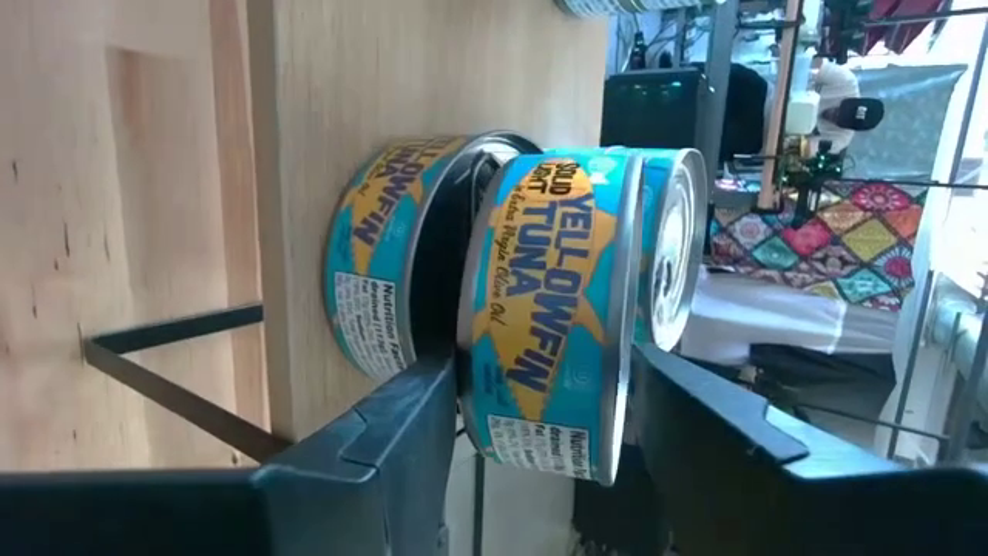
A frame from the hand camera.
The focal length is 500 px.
Operator: Next target the blue yellowfin tuna can near (550, 277): what gripper-frame move gets the fingertips there?
Robot: Estimate: 0.1 centimetres left, 2.1 centimetres up and 0.2 centimetres back.
